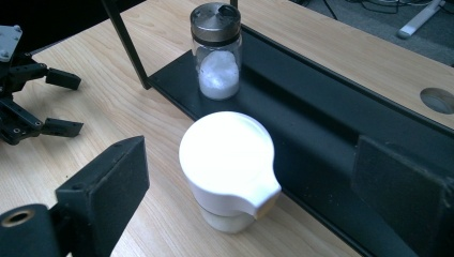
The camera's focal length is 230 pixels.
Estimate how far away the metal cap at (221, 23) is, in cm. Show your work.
Actual size ≈ 5.1 cm
Opposite edges: (191, 23), (240, 23)
Size in pixels = 240 - 191 = 49 px
Distance = focal length * actual size / size in pixels = 230 * 5.1 / 49 = 23.9 cm
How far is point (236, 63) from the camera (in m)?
0.281
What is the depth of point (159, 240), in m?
0.237
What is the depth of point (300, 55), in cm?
36.4
